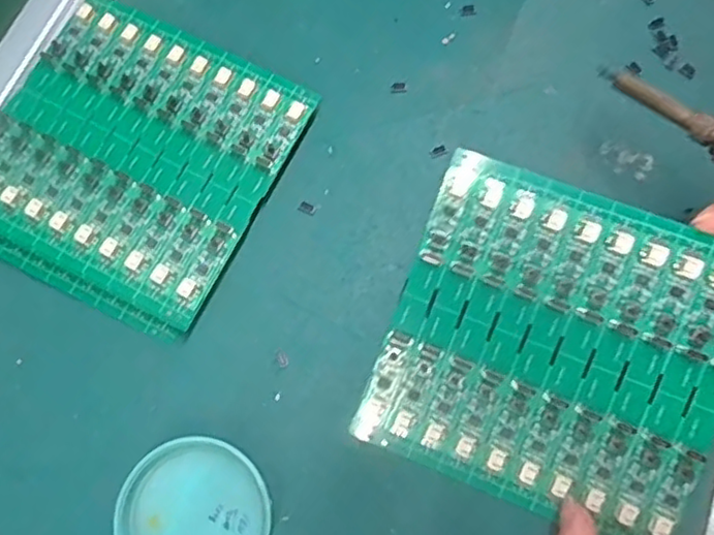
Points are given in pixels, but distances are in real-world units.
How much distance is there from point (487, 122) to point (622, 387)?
14.9 cm

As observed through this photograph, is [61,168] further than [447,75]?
No

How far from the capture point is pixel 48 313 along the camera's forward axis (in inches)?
12.25

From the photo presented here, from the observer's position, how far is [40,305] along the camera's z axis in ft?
1.022

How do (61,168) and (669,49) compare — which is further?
(669,49)

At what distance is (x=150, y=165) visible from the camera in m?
0.319

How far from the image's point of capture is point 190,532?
28.3cm

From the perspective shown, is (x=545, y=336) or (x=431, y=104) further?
(x=431, y=104)

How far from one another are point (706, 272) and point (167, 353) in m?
0.238

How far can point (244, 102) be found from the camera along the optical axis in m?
0.332

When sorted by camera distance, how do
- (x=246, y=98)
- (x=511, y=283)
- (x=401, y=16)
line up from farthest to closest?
1. (x=401, y=16)
2. (x=246, y=98)
3. (x=511, y=283)

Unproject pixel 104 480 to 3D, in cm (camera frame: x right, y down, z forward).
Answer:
(-11.2, 9.5, 28.9)

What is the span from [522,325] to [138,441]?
0.178m

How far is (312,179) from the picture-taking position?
33.6 centimetres

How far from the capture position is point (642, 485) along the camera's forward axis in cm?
28.8

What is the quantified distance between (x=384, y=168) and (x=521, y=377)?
0.123m

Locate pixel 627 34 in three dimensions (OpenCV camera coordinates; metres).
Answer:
(0.147, -0.128, 0.368)

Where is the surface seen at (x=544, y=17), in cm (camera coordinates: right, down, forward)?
(10.3, -13.9, 36.9)

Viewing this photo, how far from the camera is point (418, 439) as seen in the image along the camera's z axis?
0.295 metres

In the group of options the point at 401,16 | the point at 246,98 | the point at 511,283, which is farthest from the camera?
the point at 401,16

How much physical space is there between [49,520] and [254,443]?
96mm

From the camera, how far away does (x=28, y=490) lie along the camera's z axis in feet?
0.944

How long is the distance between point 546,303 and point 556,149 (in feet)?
0.333
